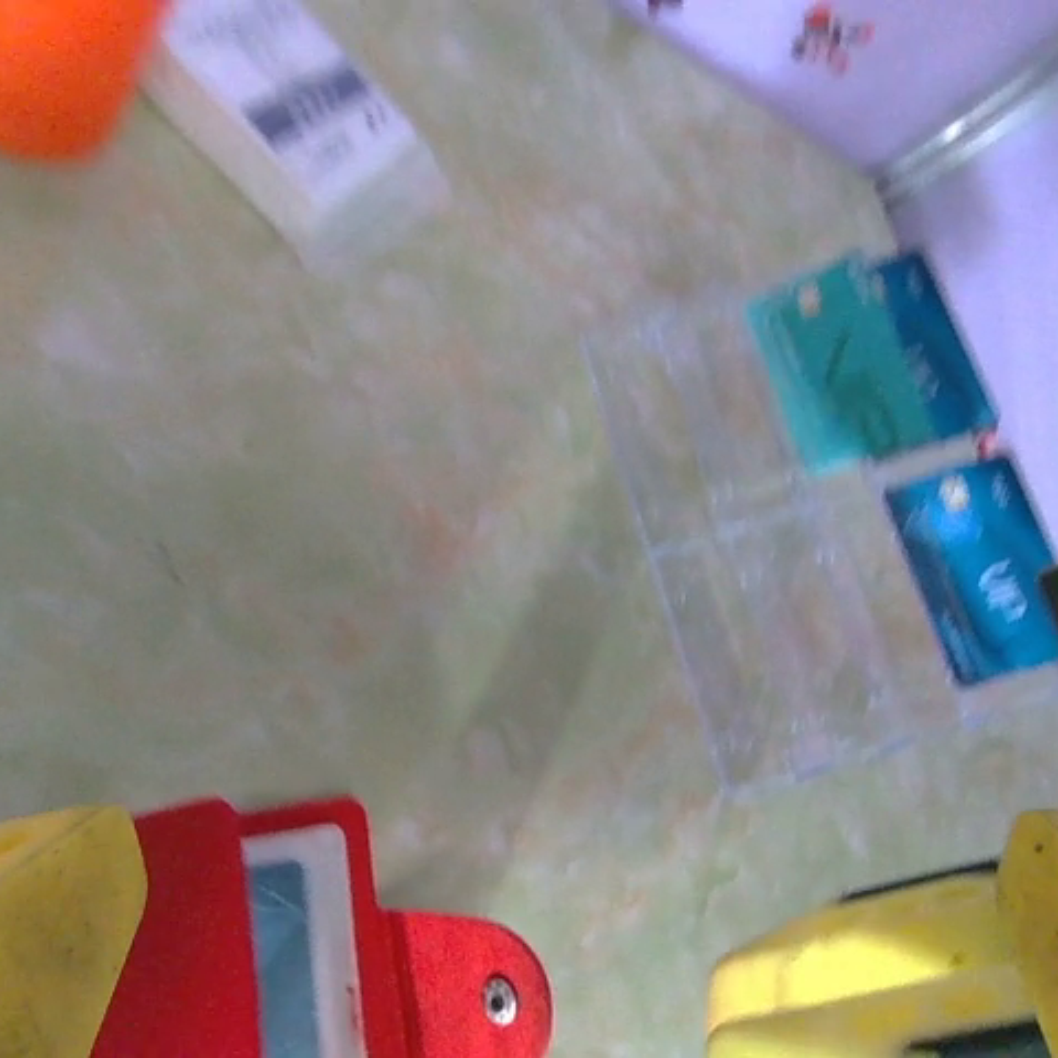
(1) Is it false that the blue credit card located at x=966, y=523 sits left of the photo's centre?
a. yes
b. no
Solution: a. yes
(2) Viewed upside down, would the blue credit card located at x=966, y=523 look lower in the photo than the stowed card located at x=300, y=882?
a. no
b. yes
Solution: b. yes
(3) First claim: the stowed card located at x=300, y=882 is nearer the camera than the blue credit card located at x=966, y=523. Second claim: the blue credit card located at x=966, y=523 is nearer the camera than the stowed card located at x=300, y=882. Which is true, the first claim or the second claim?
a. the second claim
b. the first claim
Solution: b. the first claim
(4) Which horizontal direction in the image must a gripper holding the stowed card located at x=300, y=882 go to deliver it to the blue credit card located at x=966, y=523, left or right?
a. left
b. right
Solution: b. right
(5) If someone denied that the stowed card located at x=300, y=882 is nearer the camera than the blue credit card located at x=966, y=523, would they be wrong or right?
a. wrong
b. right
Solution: a. wrong
